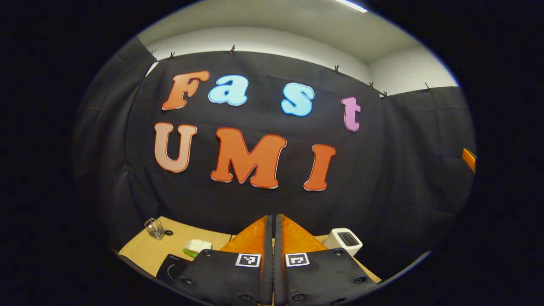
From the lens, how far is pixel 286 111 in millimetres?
572

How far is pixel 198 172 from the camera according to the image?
0.537m

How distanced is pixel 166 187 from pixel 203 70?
2.334 ft

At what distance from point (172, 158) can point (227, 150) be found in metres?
0.284

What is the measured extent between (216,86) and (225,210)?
0.671 m

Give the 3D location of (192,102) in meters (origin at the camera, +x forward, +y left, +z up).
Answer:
(0.511, 0.372, 0.276)

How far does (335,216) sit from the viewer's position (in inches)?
26.65

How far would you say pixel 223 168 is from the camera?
1.822 ft

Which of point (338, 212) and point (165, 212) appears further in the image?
point (338, 212)

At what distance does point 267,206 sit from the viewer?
600mm

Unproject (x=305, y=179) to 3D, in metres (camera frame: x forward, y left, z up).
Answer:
(0.626, -0.164, -0.142)

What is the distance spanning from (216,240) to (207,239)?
4.0cm

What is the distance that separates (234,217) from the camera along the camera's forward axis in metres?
0.572

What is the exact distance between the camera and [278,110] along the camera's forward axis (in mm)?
573

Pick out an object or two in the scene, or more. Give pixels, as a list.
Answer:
- wooden table (140, 250)
- white toaster (344, 241)
- black induction cooktop (172, 267)
- small glass jar (155, 228)

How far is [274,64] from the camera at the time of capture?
0.549 metres
